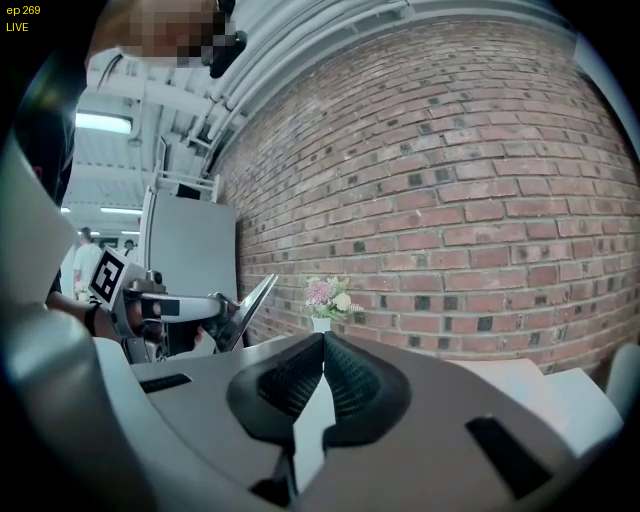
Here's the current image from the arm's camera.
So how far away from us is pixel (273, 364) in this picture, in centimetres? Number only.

6

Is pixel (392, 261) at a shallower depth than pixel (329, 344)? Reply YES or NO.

NO

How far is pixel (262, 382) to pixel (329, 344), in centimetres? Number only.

6

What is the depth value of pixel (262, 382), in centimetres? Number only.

5

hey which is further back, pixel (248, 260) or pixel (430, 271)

pixel (248, 260)

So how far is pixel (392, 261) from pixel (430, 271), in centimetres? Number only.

11

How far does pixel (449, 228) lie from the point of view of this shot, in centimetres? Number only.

34

